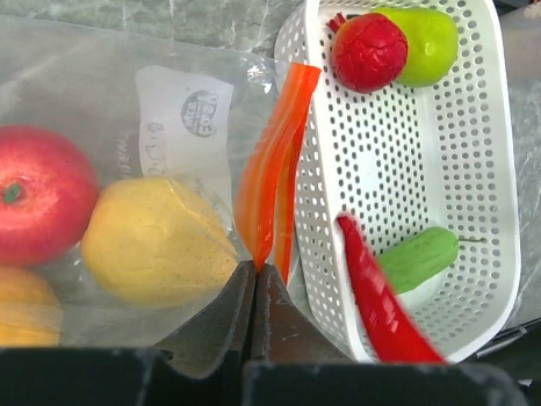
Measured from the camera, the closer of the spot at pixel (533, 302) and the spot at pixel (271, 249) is the spot at pixel (271, 249).
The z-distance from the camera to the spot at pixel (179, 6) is 358 millimetres.
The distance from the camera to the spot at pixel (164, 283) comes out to 270 millimetres.
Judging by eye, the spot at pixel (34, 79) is 304 millimetres from the camera.
